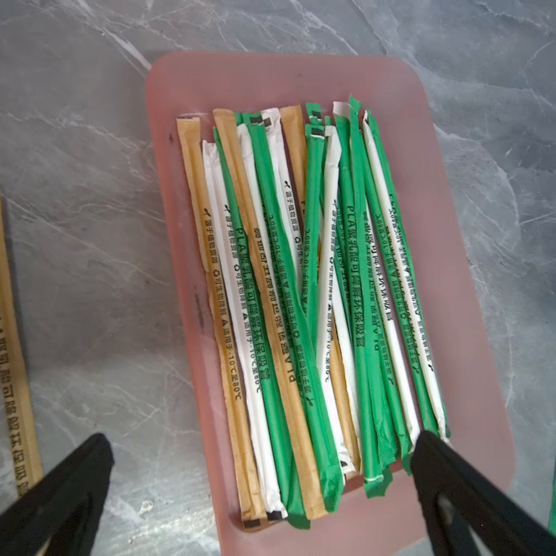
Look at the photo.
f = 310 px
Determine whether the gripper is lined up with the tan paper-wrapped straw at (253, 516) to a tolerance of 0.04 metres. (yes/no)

No.

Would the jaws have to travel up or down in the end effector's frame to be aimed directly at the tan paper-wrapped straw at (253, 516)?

Down.

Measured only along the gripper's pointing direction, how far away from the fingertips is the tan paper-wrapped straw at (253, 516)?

3.8 centimetres.

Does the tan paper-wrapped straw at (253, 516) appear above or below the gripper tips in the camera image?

Below.

